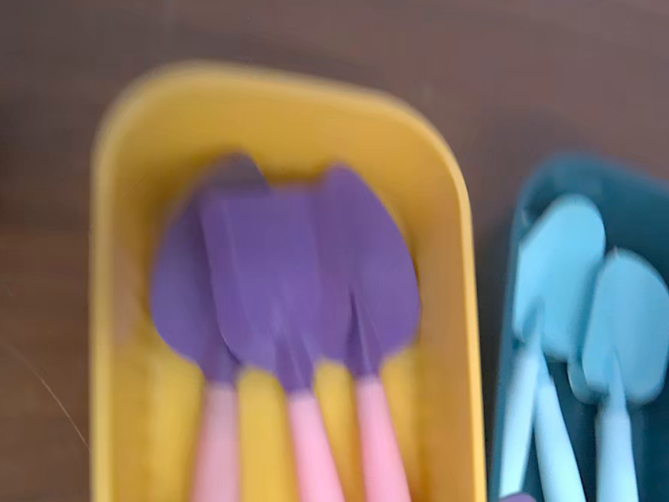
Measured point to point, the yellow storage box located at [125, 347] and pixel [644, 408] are 0.329 metres apart.
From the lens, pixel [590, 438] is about 0.300 metres away.
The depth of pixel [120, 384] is 0.229 metres.
